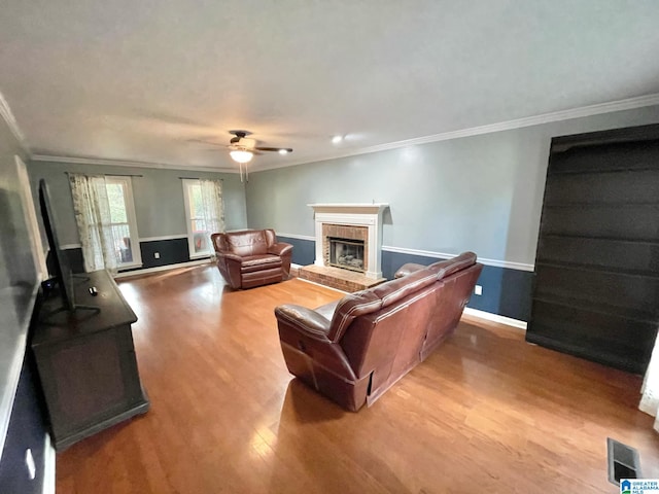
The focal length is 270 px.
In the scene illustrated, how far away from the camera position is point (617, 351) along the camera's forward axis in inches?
95.5

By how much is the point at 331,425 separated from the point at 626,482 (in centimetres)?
161

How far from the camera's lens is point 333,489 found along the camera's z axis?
1.42 metres

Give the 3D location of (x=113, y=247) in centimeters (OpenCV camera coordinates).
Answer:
(-432, 1, 537)

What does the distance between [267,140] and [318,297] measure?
8.00 ft

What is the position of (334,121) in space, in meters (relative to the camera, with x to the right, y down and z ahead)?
(0.05, -1.36, 2.91)

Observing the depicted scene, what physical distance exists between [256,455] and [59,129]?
390cm

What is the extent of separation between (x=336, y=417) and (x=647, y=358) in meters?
2.68

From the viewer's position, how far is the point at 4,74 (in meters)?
1.71

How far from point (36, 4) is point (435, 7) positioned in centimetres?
169

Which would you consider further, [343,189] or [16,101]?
[343,189]

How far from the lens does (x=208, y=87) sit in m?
2.01

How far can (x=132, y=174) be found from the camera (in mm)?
5418

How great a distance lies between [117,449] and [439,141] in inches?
167

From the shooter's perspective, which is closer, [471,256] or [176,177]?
[471,256]

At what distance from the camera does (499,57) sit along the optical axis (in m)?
1.61

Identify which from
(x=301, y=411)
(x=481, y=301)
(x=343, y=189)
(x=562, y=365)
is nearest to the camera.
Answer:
(x=301, y=411)

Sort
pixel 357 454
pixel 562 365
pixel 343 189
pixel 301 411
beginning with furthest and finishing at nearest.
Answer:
pixel 343 189 > pixel 562 365 > pixel 301 411 > pixel 357 454

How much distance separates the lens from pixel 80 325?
1715mm

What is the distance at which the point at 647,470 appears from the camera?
1510mm

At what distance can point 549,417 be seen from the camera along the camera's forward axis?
6.19 feet

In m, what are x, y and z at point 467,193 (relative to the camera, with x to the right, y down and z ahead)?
(1.73, -0.66, 3.34)

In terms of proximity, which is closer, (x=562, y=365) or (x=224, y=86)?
(x=224, y=86)
